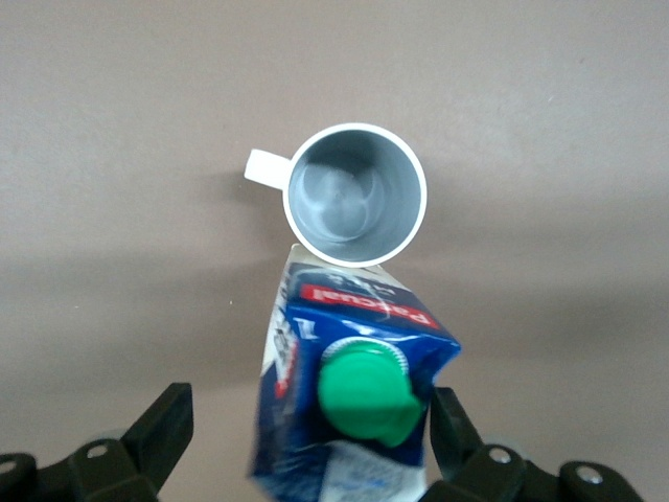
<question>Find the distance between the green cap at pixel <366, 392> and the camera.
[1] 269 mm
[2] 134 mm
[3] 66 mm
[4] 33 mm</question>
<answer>2</answer>
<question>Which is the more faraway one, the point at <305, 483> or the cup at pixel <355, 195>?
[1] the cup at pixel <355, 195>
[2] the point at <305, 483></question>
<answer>1</answer>
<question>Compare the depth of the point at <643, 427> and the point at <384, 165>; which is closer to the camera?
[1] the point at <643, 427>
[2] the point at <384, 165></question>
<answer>2</answer>
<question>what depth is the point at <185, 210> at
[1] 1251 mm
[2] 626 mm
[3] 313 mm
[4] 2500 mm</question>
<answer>3</answer>
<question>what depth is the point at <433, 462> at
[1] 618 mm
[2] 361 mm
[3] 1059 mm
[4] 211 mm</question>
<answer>2</answer>
